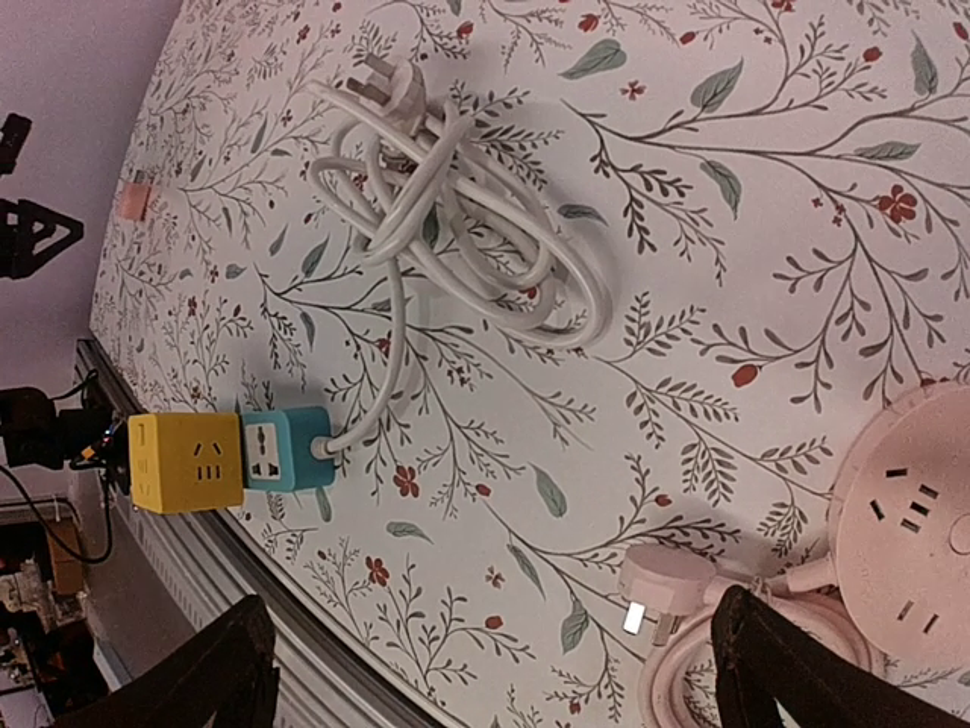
**Which way do you tap the pink plug at (667, 587), left or right in this view, to close the gap between it and the pink round socket at (908, 516)?
1: right 2: left**
1: right

**In a depth image where larger numbers mean farther from the camera, which would have the smaller value, the teal strip at (287, 449) or the pink plug at (667, 587)?
1: the pink plug 2: the teal strip**
1: the pink plug

**Switching this landscape shot to portrait by rotating it 90 degrees to the right, is the pink plug at (667, 587) below or above the pink round socket at (908, 516)?
1: above 2: below**
1: above

**In a depth image where larger numbers mean farther from the camera, which would have the smaller value, the teal strip at (287, 449) or the pink round socket at (908, 516)?
1: the teal strip 2: the pink round socket**
2: the pink round socket

